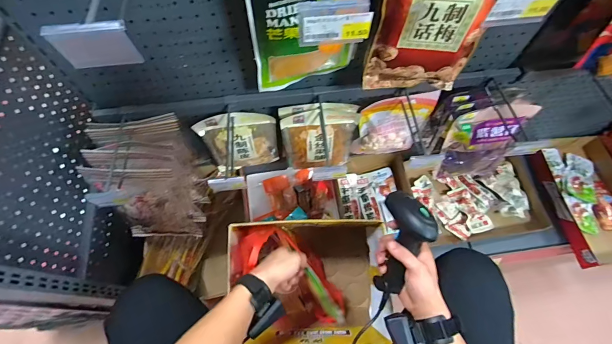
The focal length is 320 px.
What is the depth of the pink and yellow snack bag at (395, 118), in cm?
78.0
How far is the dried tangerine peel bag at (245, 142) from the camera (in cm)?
75.5
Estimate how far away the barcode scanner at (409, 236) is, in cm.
49.6
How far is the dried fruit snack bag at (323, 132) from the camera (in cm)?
75.3
